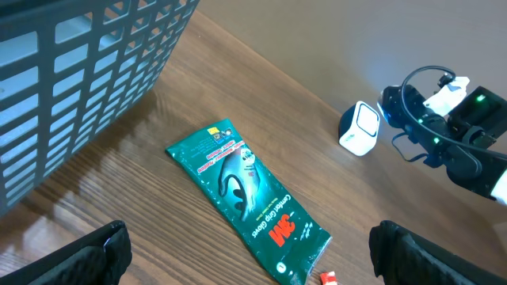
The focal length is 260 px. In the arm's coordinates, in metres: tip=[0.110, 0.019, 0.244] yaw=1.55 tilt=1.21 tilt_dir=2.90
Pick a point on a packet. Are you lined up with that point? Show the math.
Packet: pixel (286, 240)
Going straight down, the gripper lands: below the image
Offset right in the image ≈ 0.209 m
Offset up in the image ≈ 0.108 m
Image right, in the arm's axes = (cos(yaw), sin(yaw)) = (cos(1.55), sin(1.55)) = (0.021, 1.000)
Image up, in the arm's axes = (-sin(yaw), cos(yaw)) = (-1.000, 0.021)
Move = offset right · image right + offset up · image up = 0.209 · (0.021, 1.000) + 0.108 · (-1.000, 0.021) = (-0.104, 0.211) m
Goal = tip + move = (0.110, 0.019) + (-0.104, 0.211) = (0.006, 0.230) m
Distance to move = √((-0.104)² + 0.211²) = 0.235 m
Lined up (within 0.02 m)? 0.235 ≥ 0.02, so no
